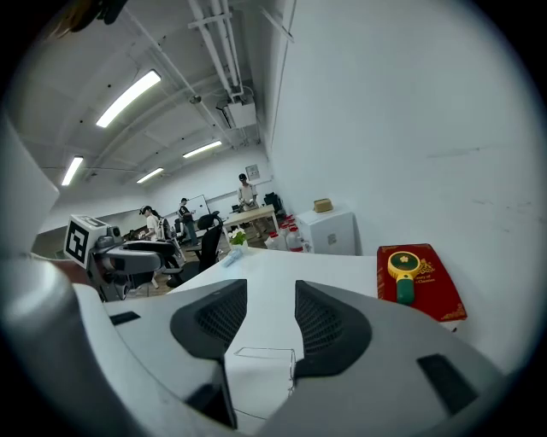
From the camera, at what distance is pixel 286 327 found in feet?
0.833

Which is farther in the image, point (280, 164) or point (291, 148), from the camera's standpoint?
point (280, 164)

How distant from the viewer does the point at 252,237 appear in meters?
3.566

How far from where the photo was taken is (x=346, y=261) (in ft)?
1.355

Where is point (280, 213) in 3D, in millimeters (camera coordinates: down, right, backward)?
(-131, 370, -4844)

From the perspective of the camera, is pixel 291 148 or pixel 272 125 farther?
pixel 272 125

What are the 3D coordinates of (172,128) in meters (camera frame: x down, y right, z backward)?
(-2.458, -2.719, -2.648)

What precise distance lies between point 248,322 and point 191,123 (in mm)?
4375

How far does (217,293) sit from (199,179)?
18.781 ft

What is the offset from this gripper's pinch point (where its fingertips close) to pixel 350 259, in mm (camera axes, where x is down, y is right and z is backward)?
(101, 295, -306)

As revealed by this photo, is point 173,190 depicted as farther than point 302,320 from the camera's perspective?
Yes

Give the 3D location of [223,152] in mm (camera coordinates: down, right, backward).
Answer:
(-2599, -1888, -4708)

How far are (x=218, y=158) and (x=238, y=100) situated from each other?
3129mm

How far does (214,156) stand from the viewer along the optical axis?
4698 mm

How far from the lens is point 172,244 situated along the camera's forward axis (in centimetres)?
22.2

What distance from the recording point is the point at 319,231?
2.282 feet

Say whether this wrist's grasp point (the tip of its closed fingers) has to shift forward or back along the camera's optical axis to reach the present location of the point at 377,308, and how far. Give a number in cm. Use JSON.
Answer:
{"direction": "back", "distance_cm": 5.5}

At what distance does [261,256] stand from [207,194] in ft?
16.563

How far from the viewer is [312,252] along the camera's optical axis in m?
0.751

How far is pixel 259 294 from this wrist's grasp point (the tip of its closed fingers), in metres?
0.354

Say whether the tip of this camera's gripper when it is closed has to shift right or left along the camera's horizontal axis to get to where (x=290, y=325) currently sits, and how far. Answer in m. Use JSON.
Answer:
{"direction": "right", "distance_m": 0.053}

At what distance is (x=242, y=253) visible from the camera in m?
0.735

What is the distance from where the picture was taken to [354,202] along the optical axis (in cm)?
66.9

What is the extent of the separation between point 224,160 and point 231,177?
2.591 ft

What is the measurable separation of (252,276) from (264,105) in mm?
2995

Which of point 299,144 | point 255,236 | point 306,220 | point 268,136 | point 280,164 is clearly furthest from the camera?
point 255,236

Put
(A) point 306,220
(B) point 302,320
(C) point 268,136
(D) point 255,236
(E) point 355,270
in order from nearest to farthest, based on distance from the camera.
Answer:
1. (B) point 302,320
2. (E) point 355,270
3. (A) point 306,220
4. (C) point 268,136
5. (D) point 255,236
